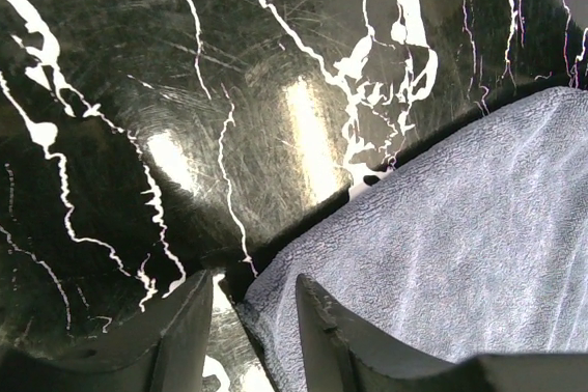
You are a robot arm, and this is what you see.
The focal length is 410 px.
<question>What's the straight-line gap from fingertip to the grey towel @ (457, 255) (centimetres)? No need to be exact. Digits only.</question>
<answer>12</answer>
